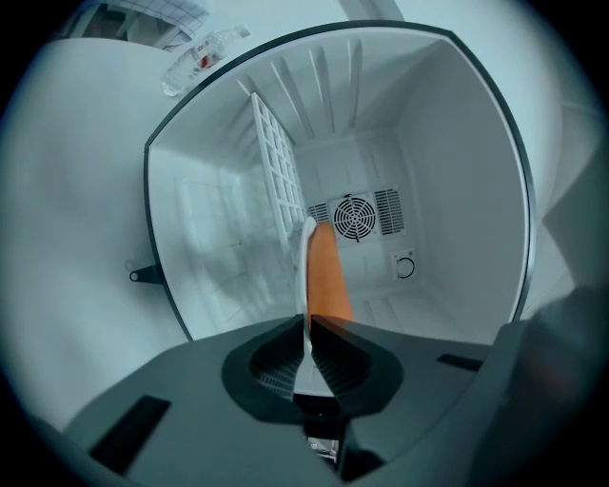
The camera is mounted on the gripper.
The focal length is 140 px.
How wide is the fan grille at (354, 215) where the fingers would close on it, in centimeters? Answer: 7.8
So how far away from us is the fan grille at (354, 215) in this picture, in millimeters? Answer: 262
